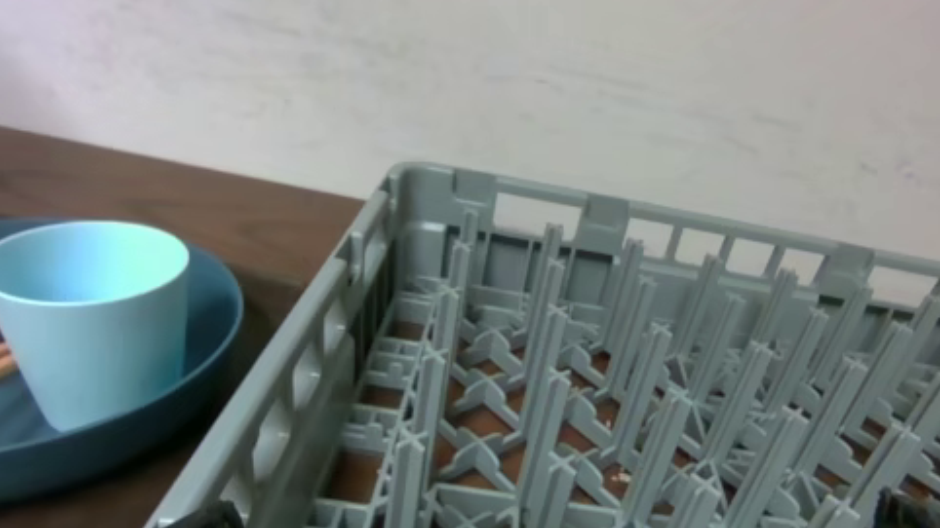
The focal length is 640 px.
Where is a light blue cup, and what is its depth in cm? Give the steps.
Position in the image: (78, 279)
Endpoints: (63, 224), (146, 400)
Span in pixels = sqrt((146 - 63)^2 + (400 - 224)^2) = 195 px
Real span: about 8.9 cm
Distance from the camera = focal length * real span / span in pixels = 640 * 8.9 / 195 = 29.2 cm
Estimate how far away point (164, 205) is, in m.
0.52
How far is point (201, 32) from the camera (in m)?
0.54
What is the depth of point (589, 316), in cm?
46.1
